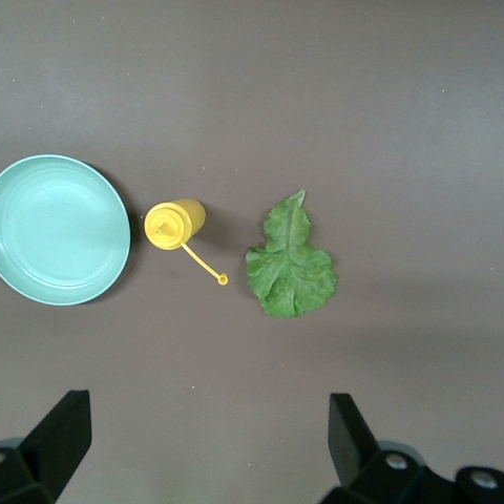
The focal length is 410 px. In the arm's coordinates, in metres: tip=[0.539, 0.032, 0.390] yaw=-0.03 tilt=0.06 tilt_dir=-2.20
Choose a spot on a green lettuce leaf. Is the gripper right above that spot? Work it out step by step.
Green lettuce leaf: at (291, 273)
Spot straight below the gripper: (239, 250)
Gap right in the image ≈ 0.070 m
Gap up in the image ≈ -0.031 m
Image right, in the arm's axes = (cos(yaw), sin(yaw)) = (cos(-0.03), sin(-0.03)) = (1.000, -0.030)
Image up, in the arm's axes = (-sin(yaw), cos(yaw)) = (0.030, 1.000)
Move = gap right * image right + gap up * image up = 0.070 * (1.000, -0.030) + (-0.031) * (0.030, 1.000) = (0.069, -0.033) m
New position = tip + move = (0.539, 0.032) + (0.069, -0.033) = (0.608, -0.001) m
Length of the move = sqrt(0.069^2 + (-0.033)^2) = 0.076 m
Lined up (within 0.02 m)? 0.076 >= 0.02, so no
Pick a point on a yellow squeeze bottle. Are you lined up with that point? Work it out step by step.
Yellow squeeze bottle: at (171, 221)
Spot straight below the gripper: (239, 250)
Gap right in the image ≈ -0.061 m
Gap up in the image ≈ 0.053 m
Image right, in the arm's axes = (cos(yaw), sin(yaw)) = (cos(-0.03), sin(-0.03)) = (1.000, -0.030)
Image up, in the arm's axes = (-sin(yaw), cos(yaw)) = (0.030, 1.000)
Move = gap right * image right + gap up * image up = -0.061 * (1.000, -0.030) + 0.053 * (0.030, 1.000) = (-0.059, 0.055) m
New position = tip + move = (0.539, 0.032) + (-0.059, 0.055) = (0.480, 0.087) m
Length of the move = sqrt((-0.059)^2 + 0.055^2) = 0.081 m
Lined up (within 0.02 m)? 0.081 >= 0.02, so no
